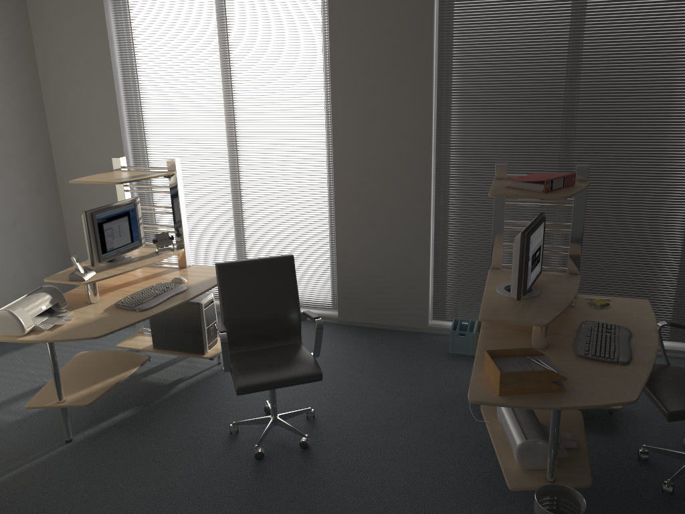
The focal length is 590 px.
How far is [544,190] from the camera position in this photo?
3240 mm

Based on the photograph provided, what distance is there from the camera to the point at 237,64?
16.5 ft

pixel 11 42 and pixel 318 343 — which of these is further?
pixel 11 42

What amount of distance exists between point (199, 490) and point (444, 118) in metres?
3.11

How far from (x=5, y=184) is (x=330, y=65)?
9.87ft

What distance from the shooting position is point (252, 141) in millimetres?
5071

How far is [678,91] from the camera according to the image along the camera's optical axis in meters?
4.05

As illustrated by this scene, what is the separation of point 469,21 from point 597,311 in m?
2.25

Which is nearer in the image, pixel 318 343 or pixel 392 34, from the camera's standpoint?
pixel 318 343

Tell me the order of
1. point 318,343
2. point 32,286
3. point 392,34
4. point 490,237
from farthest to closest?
point 32,286 > point 490,237 > point 392,34 > point 318,343

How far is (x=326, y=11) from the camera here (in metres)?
4.57

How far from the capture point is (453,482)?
10.5 ft

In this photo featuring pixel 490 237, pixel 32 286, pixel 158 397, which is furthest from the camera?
pixel 32 286

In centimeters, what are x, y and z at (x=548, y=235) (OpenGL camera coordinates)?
(159, 17, -459)

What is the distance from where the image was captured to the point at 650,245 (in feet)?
14.4

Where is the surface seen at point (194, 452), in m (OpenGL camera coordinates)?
(-0.88, -1.16, -3.52)

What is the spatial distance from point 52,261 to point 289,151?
2.63 m

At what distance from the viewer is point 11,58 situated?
5128 mm

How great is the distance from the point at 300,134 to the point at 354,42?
2.83ft

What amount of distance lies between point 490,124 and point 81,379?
3.38 m

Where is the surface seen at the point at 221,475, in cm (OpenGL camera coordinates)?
(-67, -122, -331)

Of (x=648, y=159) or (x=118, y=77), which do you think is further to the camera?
(x=118, y=77)

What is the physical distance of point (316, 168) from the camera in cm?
498
